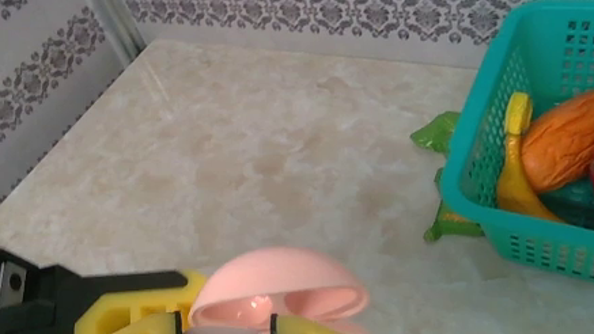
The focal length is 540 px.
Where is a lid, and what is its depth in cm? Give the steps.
Location: (302, 281)
Endpoints: (195, 300), (354, 276)
Size in pixels = sqrt((354 - 195)**2 + (300 - 276)**2) = 161 px
Physical size ~ 4.1 cm
Depth = focal length * physical size / size in pixels = 540 * 4.1 / 161 = 13.8 cm
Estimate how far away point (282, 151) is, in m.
0.632
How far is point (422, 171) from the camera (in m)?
0.543
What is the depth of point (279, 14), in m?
0.725
